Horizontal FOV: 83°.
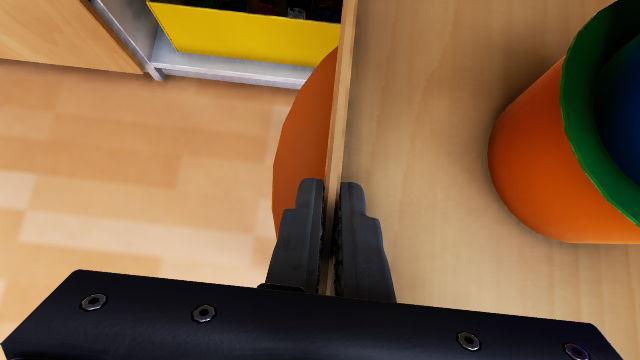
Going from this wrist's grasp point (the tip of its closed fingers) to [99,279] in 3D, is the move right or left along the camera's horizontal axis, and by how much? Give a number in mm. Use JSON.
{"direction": "left", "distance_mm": 49}

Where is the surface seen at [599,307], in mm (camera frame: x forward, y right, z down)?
(168, 130, 59)

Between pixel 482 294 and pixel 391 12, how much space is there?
6.01 inches

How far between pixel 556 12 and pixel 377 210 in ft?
0.502

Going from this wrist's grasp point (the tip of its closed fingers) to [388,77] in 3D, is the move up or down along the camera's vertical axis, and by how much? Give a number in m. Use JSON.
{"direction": "up", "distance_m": 0.063}

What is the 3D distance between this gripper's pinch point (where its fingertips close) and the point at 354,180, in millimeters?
20

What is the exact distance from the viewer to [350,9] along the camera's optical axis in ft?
0.538

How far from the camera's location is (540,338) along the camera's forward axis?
0.071m

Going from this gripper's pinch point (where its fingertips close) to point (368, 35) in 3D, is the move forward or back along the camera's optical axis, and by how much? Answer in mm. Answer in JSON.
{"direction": "forward", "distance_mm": 31}

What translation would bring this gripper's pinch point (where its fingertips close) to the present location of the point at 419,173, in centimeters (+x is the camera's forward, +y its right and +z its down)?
(1.5, 4.5, -1.2)

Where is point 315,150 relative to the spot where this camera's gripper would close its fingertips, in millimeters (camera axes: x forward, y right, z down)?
(90, -7, -30)

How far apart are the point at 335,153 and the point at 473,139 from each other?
0.080 meters

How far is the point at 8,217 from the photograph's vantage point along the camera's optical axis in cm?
65.3

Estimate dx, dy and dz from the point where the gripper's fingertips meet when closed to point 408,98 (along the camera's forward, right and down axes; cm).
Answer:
(2.3, 4.2, -5.1)

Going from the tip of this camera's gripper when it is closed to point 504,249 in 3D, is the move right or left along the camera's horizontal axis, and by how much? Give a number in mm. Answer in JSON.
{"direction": "right", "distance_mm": 84}

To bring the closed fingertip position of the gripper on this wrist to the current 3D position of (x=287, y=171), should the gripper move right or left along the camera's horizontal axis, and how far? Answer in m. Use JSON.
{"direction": "left", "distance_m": 0.027}

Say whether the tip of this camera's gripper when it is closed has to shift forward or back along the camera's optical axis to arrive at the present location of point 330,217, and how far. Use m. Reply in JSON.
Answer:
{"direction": "back", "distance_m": 0.020}

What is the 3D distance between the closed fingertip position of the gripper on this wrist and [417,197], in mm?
45

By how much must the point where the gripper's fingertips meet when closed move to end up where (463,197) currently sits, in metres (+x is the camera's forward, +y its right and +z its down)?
(0.013, 0.066, 0.000)

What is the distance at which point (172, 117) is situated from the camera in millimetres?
705
